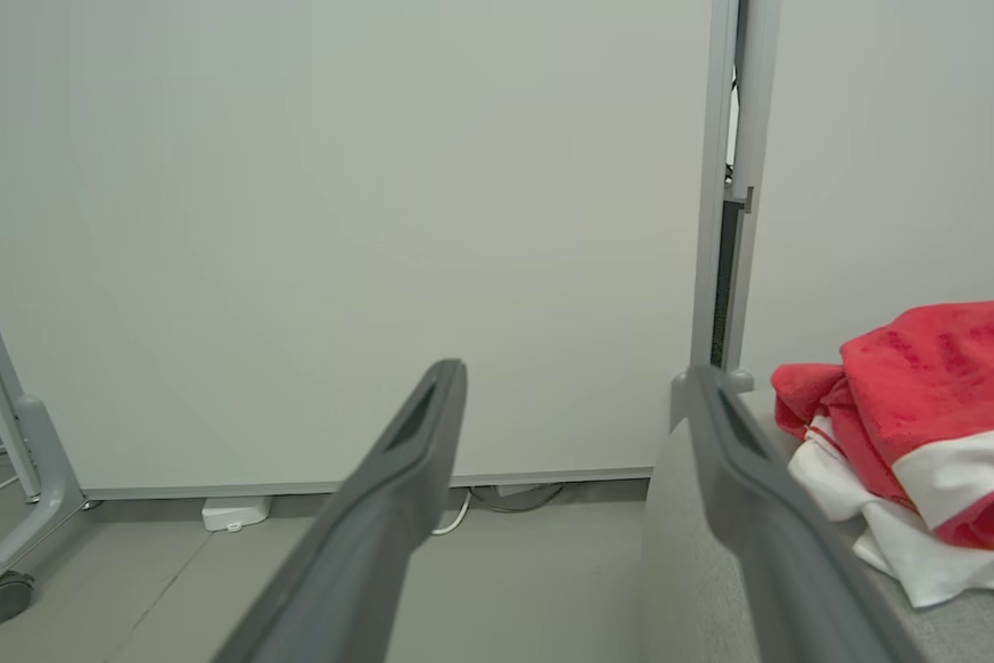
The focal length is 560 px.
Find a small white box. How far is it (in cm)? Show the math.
Location: (232, 512)
Endpoints: (202, 514), (268, 514)
Span in pixels = 268 - 202 = 66 px
True span: about 9.8 cm
Distance = focal length * true span / span in pixels = 560 * 9.8 / 66 = 83.2 cm
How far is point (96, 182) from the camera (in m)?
0.67
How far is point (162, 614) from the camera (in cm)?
72.4
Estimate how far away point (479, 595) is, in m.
0.75
